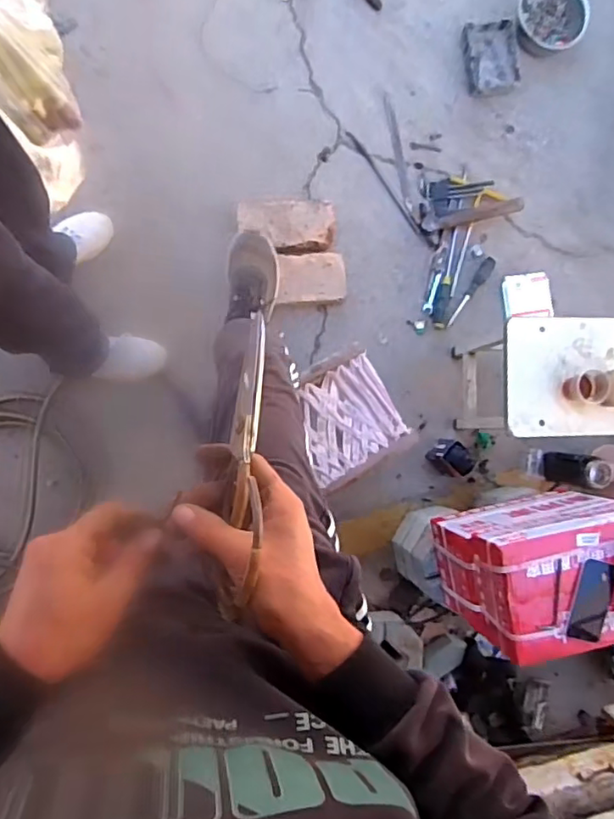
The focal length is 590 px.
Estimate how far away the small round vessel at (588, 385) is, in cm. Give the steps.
Edge pixels: (562, 387), (609, 387)
Real size ≈ 9.1 cm
Size in the image = 609 − 562 = 47 px
Depth = focal length × real size / size in the image = 590 × 9.1 / 47 = 114.2 cm
